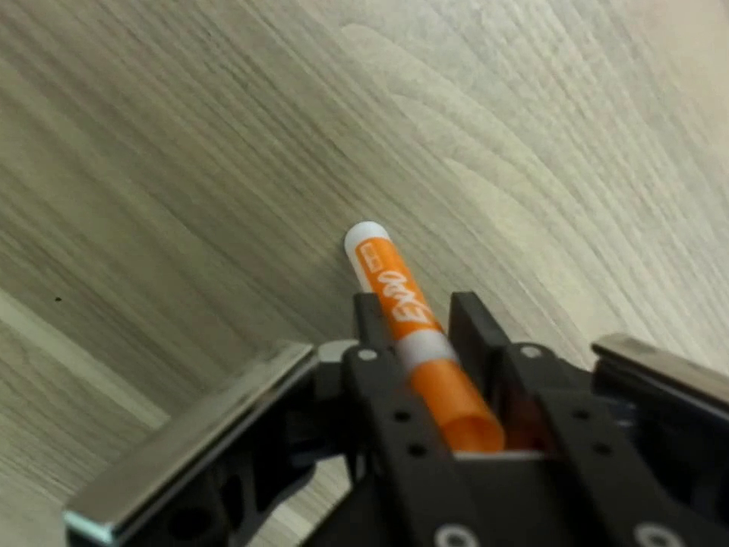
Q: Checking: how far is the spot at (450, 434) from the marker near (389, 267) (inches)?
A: 3.9
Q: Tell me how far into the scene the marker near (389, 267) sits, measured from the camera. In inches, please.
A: 7.5
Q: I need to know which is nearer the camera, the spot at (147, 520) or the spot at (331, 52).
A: spot at (147, 520)
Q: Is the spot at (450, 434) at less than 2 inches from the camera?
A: no
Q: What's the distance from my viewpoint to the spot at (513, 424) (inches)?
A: 4.0
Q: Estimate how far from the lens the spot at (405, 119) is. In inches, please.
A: 8.4
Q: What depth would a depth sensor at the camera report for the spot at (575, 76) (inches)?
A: 8.4
